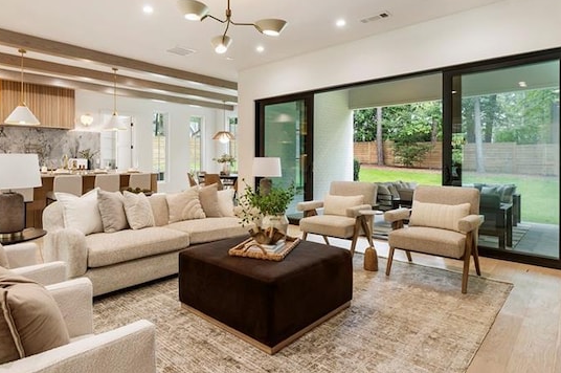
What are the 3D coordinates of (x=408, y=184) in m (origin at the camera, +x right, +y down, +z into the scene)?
(2.73, -0.03, 7.81)

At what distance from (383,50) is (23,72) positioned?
699cm

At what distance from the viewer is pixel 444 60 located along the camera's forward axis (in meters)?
4.82

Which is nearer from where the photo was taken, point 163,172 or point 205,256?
point 205,256

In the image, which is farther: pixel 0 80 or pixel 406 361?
pixel 0 80

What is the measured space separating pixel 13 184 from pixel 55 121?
6412mm

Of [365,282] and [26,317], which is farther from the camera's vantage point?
[365,282]

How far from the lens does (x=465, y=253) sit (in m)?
3.39

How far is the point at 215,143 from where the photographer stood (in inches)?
487

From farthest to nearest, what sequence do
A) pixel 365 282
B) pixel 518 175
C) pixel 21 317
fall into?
pixel 518 175 > pixel 365 282 > pixel 21 317

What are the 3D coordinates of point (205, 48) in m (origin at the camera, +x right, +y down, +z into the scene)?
(-1.27, -2.32, 6.03)

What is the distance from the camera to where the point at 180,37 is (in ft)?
17.8

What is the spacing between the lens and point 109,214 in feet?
11.4

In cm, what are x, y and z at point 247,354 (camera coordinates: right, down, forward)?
(-21, 104, 217)

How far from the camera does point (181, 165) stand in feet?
36.9

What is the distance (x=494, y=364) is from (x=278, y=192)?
1768mm

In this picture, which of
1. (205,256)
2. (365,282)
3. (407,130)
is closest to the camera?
(205,256)

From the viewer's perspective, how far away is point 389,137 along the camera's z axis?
10.5 m

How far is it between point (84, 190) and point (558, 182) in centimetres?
710

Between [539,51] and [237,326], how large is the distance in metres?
4.37

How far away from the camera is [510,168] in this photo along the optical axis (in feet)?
14.6

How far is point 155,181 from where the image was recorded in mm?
7179

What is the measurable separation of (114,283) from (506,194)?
4513mm
